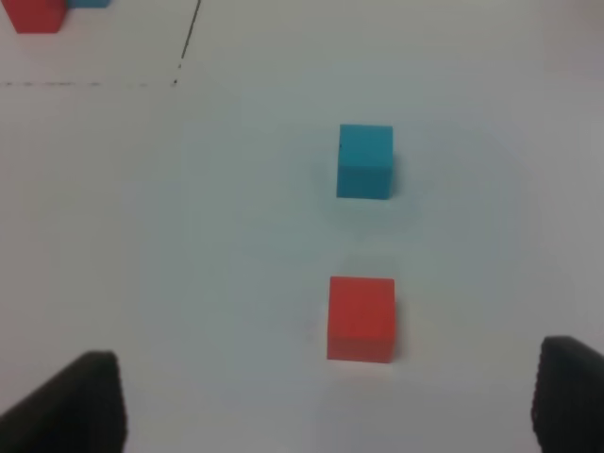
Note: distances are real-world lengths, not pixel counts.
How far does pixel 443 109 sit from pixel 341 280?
21.4 centimetres

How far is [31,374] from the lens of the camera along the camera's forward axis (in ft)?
1.18

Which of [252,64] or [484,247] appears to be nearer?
[484,247]

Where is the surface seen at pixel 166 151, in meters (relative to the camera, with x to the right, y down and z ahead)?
(-0.112, -0.062, 0.469)

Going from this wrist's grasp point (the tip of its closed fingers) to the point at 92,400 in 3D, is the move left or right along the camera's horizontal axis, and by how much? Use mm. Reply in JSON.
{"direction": "left", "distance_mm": 40}

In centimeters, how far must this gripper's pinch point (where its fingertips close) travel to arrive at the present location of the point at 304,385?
24.4

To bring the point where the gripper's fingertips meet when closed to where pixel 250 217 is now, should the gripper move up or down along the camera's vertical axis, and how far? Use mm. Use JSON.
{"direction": "up", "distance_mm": 37}

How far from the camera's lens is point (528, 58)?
1.760 feet

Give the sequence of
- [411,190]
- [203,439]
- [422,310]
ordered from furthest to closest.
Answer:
[411,190]
[422,310]
[203,439]

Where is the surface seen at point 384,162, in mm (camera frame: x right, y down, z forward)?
(58, -46, 414)

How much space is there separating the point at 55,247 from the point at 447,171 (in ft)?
0.99

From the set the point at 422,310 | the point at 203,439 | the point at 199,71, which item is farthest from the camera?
the point at 199,71

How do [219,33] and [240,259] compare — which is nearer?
[240,259]

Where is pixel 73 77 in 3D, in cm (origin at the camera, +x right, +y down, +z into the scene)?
(-20.8, -13.4, 52.2)

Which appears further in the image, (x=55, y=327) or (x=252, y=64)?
(x=252, y=64)

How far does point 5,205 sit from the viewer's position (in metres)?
0.44

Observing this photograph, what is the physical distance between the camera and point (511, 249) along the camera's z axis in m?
0.41

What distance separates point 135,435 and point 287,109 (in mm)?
288

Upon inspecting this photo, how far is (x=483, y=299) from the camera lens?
0.39m

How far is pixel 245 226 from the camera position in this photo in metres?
0.43

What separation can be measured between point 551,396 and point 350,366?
0.842 feet

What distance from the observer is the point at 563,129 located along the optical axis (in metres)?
0.48

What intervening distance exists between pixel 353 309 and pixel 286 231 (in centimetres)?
9.7

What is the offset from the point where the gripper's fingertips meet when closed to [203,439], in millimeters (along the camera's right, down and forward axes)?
(-61, 93, 216)

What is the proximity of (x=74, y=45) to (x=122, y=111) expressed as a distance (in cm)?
10.8

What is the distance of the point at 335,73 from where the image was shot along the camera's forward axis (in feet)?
1.72

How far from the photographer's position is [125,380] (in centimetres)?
35.7
